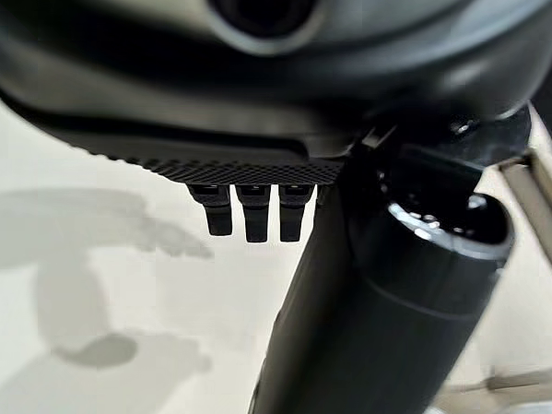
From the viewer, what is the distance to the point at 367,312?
0.060 m

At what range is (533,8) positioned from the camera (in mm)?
37

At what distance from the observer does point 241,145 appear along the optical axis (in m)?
0.064

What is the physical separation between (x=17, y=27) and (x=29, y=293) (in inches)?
8.85

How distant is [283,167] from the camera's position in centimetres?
7.8

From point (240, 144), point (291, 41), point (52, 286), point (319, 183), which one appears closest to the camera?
point (291, 41)

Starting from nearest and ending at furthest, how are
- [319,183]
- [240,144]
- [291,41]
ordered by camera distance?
[291,41]
[240,144]
[319,183]

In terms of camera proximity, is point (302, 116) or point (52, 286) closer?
point (302, 116)

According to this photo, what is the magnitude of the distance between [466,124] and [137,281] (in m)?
0.261

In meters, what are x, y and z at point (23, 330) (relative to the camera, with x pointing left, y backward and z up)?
(0.170, -0.192, -0.083)

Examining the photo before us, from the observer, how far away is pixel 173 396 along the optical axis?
0.763ft

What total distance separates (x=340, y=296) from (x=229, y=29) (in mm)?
56

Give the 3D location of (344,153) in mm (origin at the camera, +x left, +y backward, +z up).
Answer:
(-17, -67, 13)

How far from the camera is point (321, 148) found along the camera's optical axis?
0.065 meters

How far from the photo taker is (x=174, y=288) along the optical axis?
0.857 ft

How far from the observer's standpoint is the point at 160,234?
0.884 feet

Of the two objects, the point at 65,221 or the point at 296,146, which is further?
the point at 65,221

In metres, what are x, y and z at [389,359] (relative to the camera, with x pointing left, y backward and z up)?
(-0.026, -0.063, -0.035)

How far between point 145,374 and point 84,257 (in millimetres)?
106

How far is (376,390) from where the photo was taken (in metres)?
0.068

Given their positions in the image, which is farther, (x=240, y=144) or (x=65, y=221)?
(x=65, y=221)

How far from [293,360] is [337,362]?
0.051 ft
